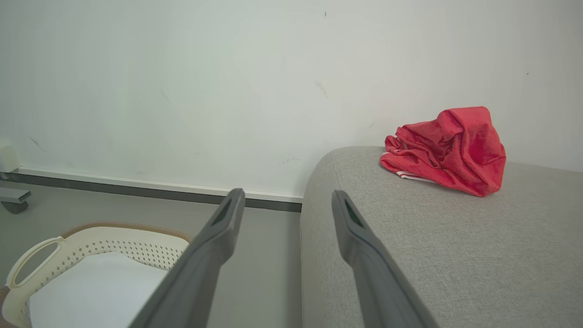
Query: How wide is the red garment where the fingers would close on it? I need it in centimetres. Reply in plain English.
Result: Roughly 11.2 cm.
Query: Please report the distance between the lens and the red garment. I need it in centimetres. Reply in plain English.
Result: Depth: 34.1 cm.
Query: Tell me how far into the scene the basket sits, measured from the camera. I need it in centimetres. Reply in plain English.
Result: The basket sits about 50.6 cm away.
